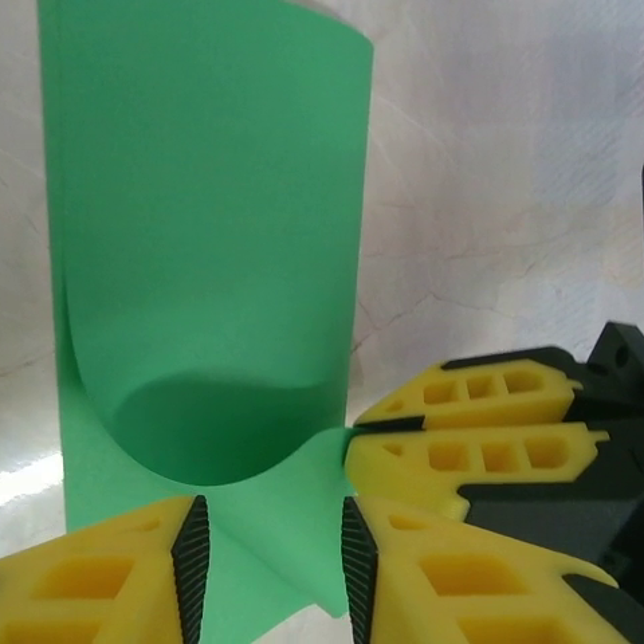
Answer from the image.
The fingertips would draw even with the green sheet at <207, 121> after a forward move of 64 millimeters.
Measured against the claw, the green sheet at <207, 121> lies left.
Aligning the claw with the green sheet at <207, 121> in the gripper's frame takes 15 millimeters left and 61 millimeters up.
